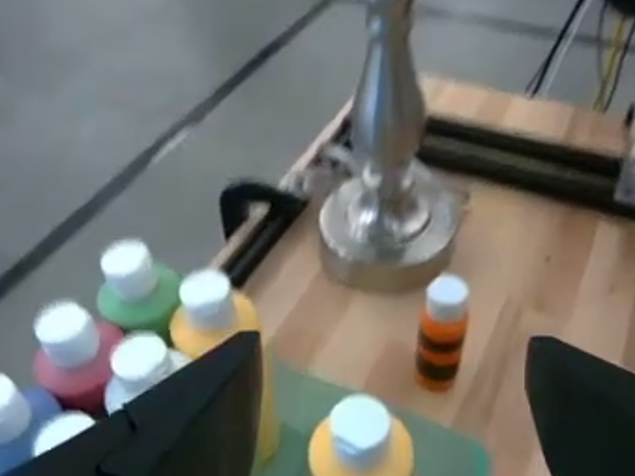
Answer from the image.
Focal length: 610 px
Operator: Toward the white cap near x=66, y=330, does the blue bottle near x=0, y=413 need to move up or down in the image?
Robot: up
Operator: The white cap near x=66, y=330 is the target. Which way does the yellow bottle near x=362, y=446 have to move in the image to reach it, right or left?
Robot: left
Operator: Work out the camera-relative left/right, up/down and forward/back move that takes the blue bottle near x=0, y=413 to the spot where the yellow bottle near x=362, y=446 is. [cm] Use signs: + is right and up and forward.
Robot: [16.4, -0.9, -1.7]
